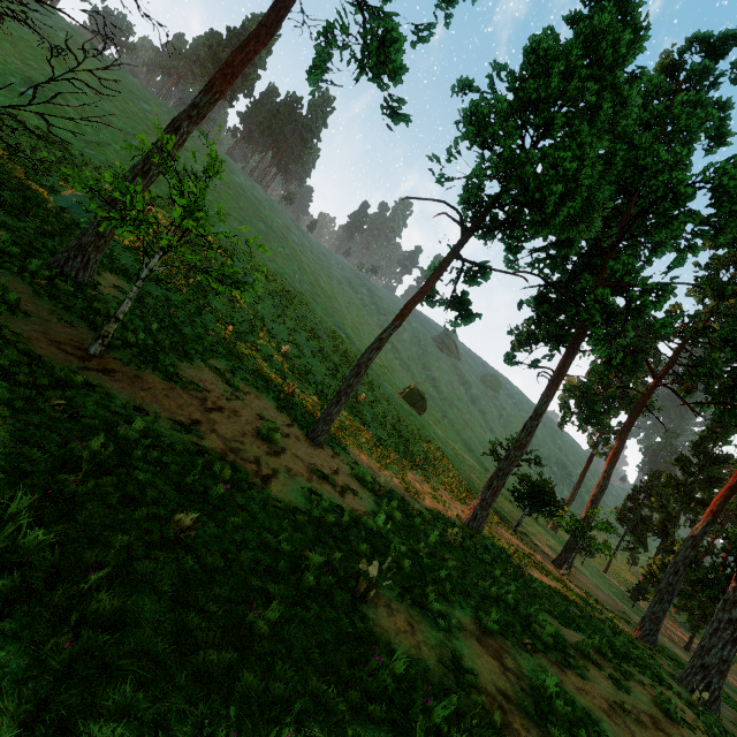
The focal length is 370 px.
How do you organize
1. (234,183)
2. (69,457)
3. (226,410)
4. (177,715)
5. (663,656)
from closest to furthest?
(177,715) < (69,457) < (226,410) < (663,656) < (234,183)

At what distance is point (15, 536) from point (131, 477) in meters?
1.82

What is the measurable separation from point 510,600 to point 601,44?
19.8 m

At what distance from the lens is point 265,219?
5550cm

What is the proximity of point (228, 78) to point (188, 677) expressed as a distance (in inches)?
623

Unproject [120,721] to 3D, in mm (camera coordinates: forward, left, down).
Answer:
(2750, 1852, 2634)

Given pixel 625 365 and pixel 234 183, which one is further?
pixel 234 183

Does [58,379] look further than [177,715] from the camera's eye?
Yes

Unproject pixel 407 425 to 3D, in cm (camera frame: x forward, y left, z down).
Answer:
(3597, -377, 556)

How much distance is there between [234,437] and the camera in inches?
356

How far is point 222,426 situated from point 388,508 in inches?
215

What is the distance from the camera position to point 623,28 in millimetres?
15961

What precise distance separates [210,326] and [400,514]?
13.6m

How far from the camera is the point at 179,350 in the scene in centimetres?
1274

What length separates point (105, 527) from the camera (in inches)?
165

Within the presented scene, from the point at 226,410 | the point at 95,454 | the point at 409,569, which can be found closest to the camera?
the point at 95,454

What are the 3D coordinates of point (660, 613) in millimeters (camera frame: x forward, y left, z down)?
(19859, -15732, 13188)

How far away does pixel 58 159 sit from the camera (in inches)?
983

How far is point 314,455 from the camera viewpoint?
1268 centimetres

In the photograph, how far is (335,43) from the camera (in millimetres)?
12422

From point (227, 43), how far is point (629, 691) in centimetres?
10205

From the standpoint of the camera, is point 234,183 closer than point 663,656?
No

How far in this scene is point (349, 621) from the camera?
526cm
